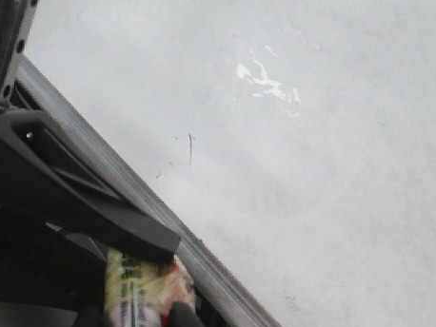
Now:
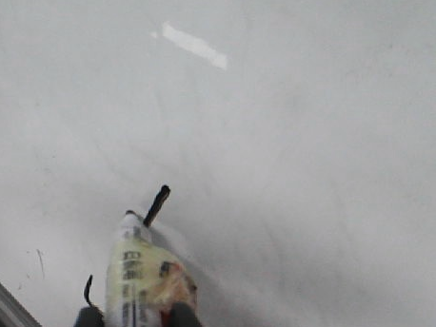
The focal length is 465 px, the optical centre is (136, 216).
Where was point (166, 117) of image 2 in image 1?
out of view
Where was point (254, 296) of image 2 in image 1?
out of view
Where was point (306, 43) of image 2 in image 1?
out of view
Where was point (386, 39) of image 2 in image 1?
out of view
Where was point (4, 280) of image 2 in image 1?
[141, 171]
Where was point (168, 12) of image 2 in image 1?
out of view
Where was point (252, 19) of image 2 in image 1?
out of view
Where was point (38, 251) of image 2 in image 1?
[190, 136]
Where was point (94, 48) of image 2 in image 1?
out of view
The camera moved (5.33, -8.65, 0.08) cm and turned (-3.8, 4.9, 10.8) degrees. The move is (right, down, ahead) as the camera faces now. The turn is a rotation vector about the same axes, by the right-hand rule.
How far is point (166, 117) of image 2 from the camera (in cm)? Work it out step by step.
Match in image 1: out of view, so can't triangulate
Depth by eye ~ 19.7 cm
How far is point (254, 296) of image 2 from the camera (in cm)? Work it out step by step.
Match in image 1: out of view, so can't triangulate
Depth by eye ~ 18.8 cm
